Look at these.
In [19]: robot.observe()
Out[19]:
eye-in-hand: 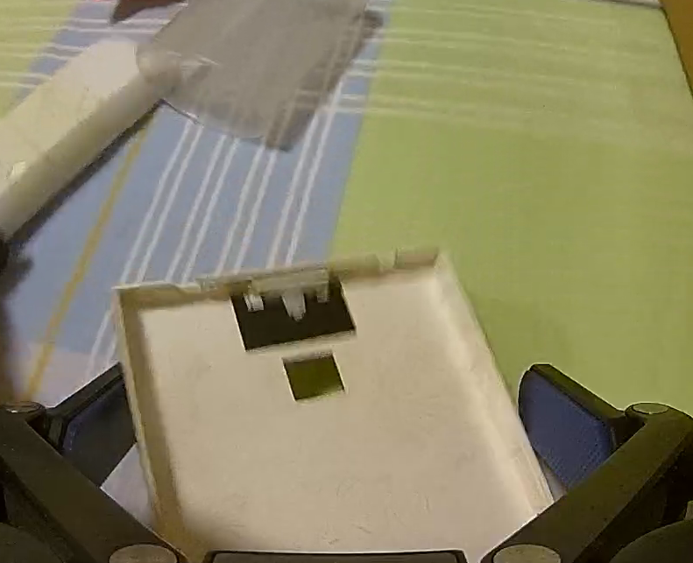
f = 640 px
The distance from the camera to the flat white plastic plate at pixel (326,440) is 13.6 cm.
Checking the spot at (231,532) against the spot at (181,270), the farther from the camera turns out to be the spot at (181,270).
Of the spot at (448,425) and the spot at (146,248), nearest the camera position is the spot at (448,425).
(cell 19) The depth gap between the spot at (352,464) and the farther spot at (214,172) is 7.2 cm.
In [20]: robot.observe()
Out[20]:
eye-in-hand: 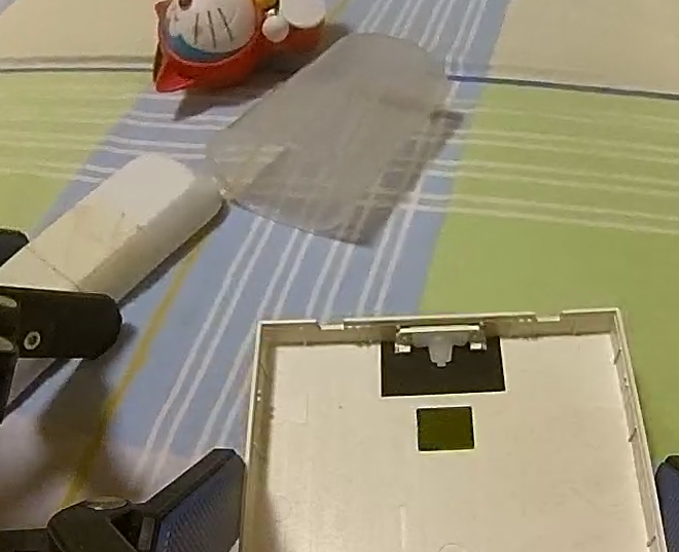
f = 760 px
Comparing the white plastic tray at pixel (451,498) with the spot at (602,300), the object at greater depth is the spot at (602,300).
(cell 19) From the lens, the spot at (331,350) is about 14.6 cm away.
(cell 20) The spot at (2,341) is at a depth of 15.9 cm.
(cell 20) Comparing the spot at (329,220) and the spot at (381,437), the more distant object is the spot at (329,220).
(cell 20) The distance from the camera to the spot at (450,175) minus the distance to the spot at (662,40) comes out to -3.9 cm.
